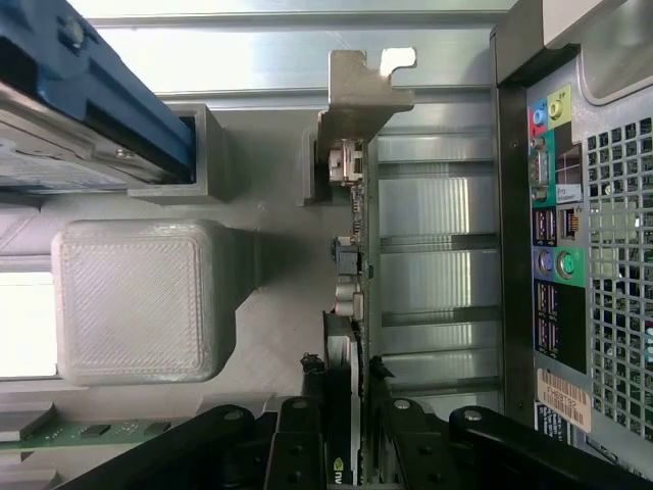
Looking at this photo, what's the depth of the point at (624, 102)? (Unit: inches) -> 5.5 inches
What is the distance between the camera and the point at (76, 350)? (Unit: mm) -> 65 millimetres
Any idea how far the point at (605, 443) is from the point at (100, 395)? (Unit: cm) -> 22.9 centimetres
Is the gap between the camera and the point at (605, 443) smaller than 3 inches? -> No
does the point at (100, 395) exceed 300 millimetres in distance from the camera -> No
